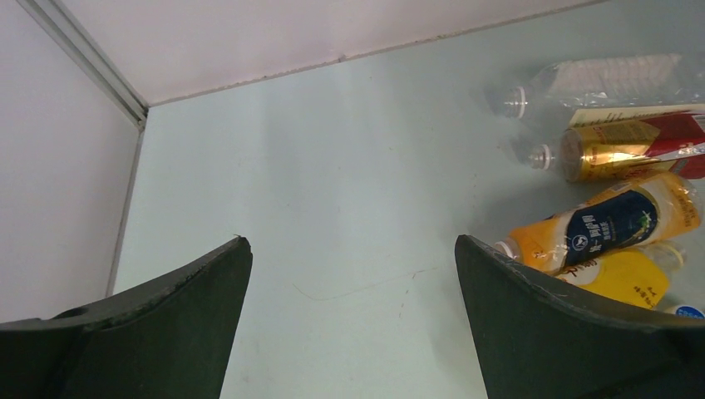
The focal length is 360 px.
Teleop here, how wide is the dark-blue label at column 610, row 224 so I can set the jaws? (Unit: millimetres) 47 mm.
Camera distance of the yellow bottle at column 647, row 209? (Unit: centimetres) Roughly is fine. 35 cm.
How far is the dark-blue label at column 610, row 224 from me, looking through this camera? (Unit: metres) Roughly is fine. 0.34 m.
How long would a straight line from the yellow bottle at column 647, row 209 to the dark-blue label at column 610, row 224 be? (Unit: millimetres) 41 mm.
